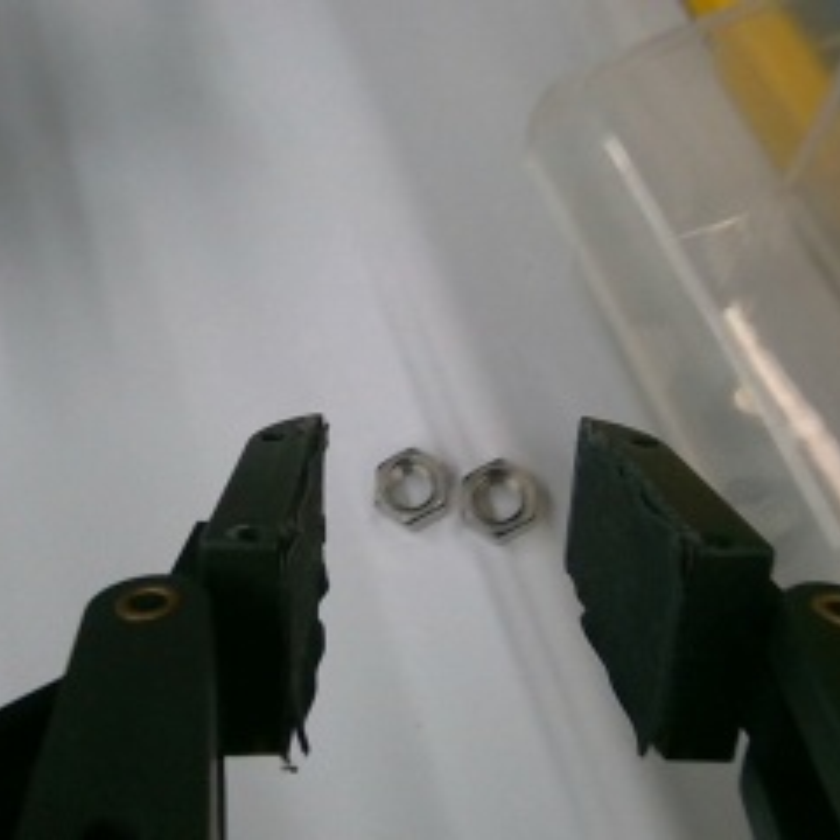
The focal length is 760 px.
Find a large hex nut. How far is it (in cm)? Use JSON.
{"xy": [414, 474], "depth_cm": 23.3}
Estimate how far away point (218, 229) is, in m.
0.275
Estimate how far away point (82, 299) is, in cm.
27.4
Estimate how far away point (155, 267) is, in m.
0.273
